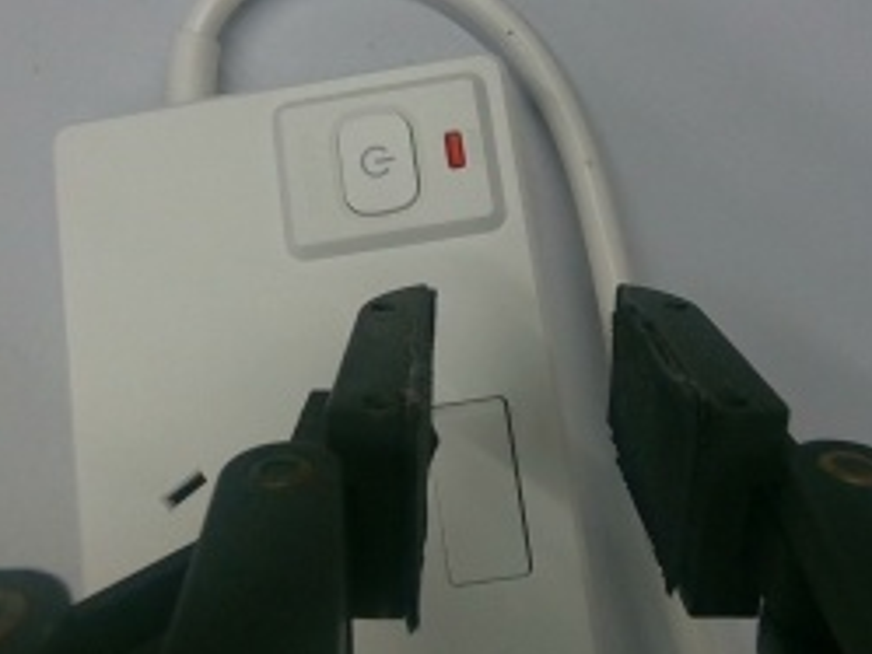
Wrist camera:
Q1. Which side of the photo is the power strip on, right or left?
A1. Left

Q2. If every pixel's x were replaced by width minus x, which side would the power strip land on, left or right?
A2. Right

